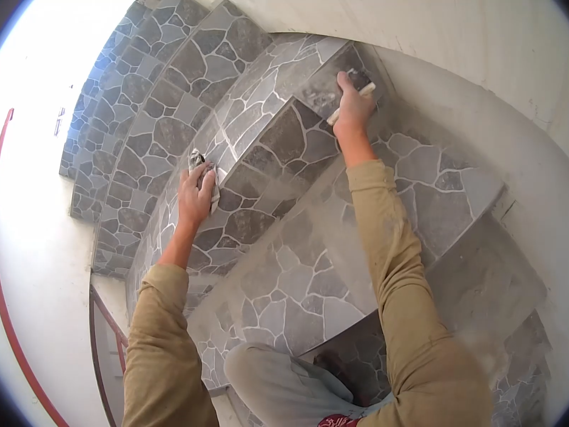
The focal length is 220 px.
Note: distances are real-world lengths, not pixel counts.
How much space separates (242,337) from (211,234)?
34.1cm

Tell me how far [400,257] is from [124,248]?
109.0 centimetres

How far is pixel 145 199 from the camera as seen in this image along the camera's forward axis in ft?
2.397

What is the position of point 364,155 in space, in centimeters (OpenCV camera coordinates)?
(12.9, -9.4, 33.2)

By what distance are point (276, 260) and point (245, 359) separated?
286 mm

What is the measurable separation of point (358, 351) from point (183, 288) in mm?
547

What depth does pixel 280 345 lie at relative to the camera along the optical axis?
1.629 ft

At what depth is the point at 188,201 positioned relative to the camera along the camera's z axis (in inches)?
16.78

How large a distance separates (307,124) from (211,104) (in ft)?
1.214

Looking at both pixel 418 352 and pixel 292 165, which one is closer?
pixel 418 352

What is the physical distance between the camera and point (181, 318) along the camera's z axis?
0.319 meters

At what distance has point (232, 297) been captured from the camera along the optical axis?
2.190 ft

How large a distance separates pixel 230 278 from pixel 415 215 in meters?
0.577

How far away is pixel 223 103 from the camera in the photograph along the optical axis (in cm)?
59.2

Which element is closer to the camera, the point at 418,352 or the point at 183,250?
the point at 418,352

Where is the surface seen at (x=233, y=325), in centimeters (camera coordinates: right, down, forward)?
(-16.7, 36.1, 63.4)

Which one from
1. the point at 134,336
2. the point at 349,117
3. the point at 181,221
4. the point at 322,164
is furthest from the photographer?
the point at 322,164

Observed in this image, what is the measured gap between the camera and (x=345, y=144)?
1.179 feet

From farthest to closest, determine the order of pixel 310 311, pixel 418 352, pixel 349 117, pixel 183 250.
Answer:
pixel 310 311 → pixel 183 250 → pixel 349 117 → pixel 418 352

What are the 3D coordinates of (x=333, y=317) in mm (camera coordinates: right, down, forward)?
(105, 226, 435)

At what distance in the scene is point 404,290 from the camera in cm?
24.9

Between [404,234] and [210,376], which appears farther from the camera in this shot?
[210,376]

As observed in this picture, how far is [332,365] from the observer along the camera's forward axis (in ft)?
1.823
